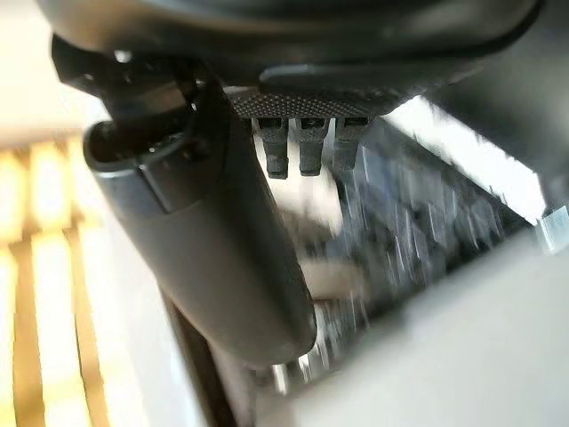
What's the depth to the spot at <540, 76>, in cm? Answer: Maybe 21.0 centimeters.
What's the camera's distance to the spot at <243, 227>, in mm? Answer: 63 millimeters, roughly.
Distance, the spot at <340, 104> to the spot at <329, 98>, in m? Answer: 0.005 meters
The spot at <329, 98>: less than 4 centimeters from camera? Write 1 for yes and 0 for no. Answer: 0
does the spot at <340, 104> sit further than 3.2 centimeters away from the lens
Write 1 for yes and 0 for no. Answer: 1
